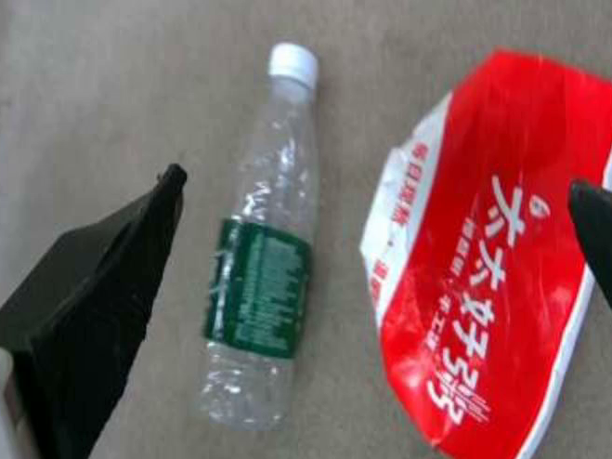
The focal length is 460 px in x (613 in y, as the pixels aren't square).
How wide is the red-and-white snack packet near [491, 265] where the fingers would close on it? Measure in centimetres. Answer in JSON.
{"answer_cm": 10.2}
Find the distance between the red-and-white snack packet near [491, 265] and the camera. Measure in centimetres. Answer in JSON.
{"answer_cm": 20.8}
